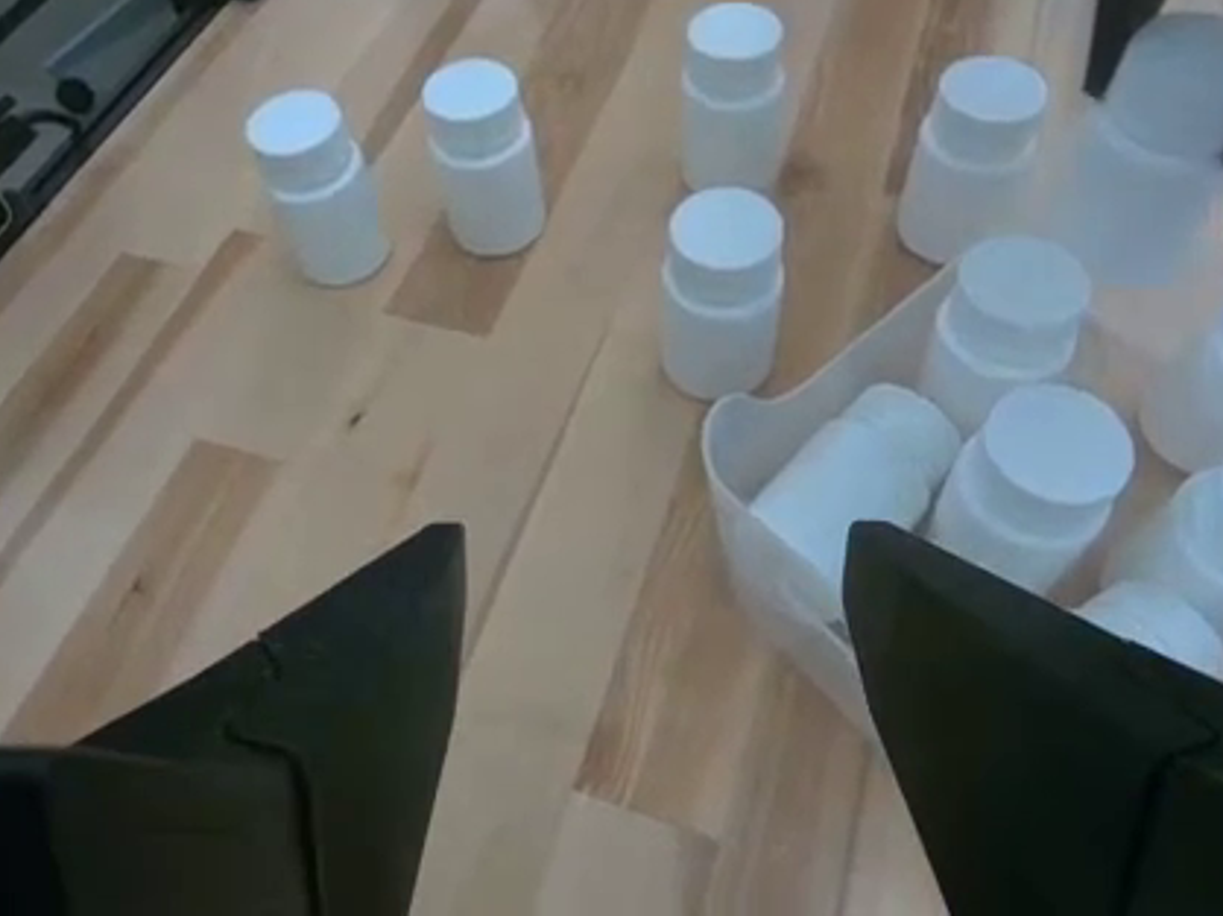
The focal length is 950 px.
Query: Measuring horizontal pixel position from the image's left edge, is the bottle located at x=314, y=171 farther from that edge than the white cap located at x=735, y=33?
Options: no | yes
Result: no
Query: To give the white cap located at x=735, y=33 more sideways clearance from the bottle located at x=314, y=171, which way should the white cap located at x=735, y=33 be slid in the image, right or left?
Options: left | right
Result: right
